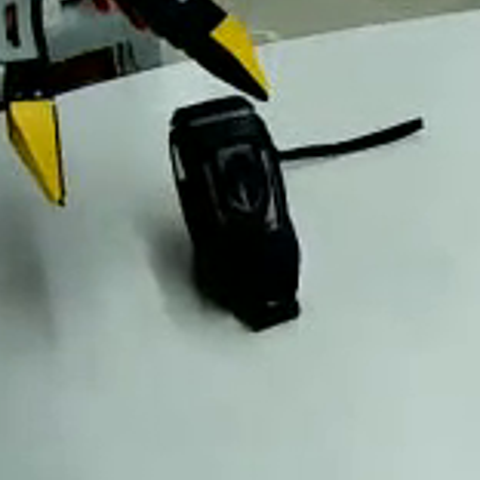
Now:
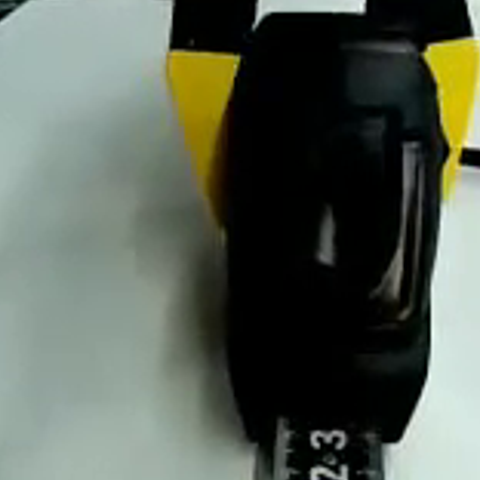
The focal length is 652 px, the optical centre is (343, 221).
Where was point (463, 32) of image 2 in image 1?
[258, 92]
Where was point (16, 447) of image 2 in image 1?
[121, 361]
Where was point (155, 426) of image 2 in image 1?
[188, 325]
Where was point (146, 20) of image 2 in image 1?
hidden
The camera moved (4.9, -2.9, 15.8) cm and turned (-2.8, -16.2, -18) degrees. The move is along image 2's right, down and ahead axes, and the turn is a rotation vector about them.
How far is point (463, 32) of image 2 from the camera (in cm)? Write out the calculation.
Match in image 1: (258, 92)
Lens distortion: too large to triangulate
Depth by eye ≈ 17.6 cm
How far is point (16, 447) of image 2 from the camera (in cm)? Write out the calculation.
Match in image 1: (121, 361)
Lens distortion: too large to triangulate
Depth by eye ≈ 14.1 cm
